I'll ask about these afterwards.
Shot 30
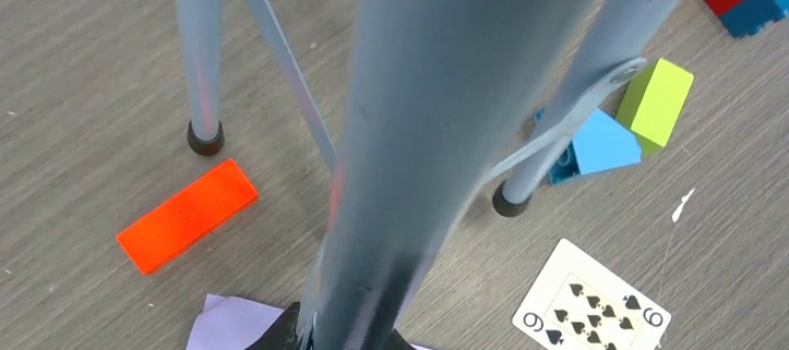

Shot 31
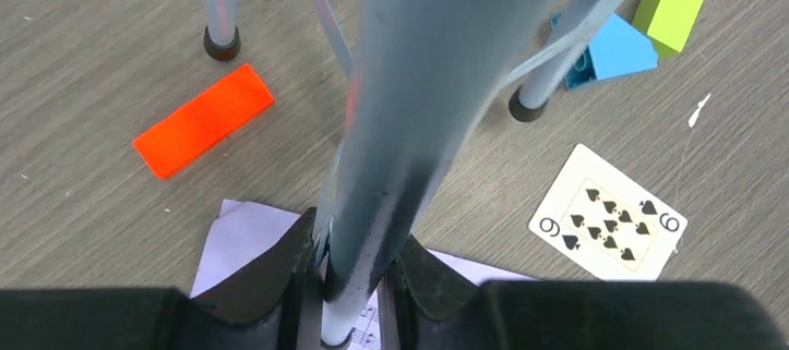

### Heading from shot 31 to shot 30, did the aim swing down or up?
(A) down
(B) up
B

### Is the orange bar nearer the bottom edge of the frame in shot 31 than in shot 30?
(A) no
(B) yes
A

